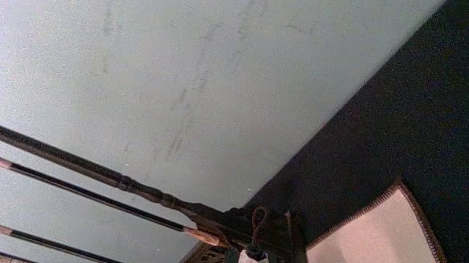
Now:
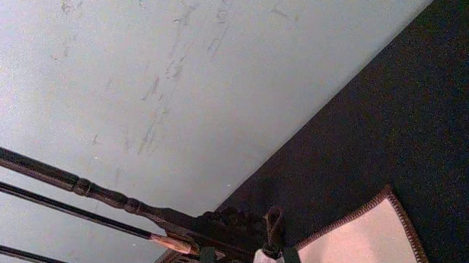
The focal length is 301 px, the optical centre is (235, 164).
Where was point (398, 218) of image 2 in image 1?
[410, 207]
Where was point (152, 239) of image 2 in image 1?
[184, 231]
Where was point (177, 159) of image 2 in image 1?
[201, 164]
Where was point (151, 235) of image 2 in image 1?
[183, 227]
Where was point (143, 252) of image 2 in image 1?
[167, 257]
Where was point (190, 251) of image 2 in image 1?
[219, 243]
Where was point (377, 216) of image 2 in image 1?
[390, 206]
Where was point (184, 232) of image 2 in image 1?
[214, 225]
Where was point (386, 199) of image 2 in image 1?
[398, 190]
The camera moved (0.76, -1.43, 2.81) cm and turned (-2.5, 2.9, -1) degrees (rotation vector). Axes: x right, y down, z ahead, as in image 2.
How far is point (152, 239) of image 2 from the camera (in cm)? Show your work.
Match in image 1: (184, 231)
Lens distortion: small
Corrected for the turn = (184, 231) rotated by (2.5, -2.9, 1) degrees = (168, 217)
Disparity in y = 217 - 239 = -22 px
Pixels from centre = 217 - 164 = 53 px
Depth = (focal length * move down - pixels from centre * move ahead) / disparity = (301 * (-1.43) - 53 * 2.81) / (-22) = (-430.43 - 148.93) / (-22) = -579.36 / (-22) = 26.3 cm
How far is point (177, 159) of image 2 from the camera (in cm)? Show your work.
Match in image 1: (201, 164)
Lens distortion: small
Corrected for the turn = (201, 164) rotated by (2.5, -2.9, 1) degrees = (186, 150)
Disparity in x = 186 - 177 = 9 px, too small to triangulate
Depth ≈ 44.4 cm
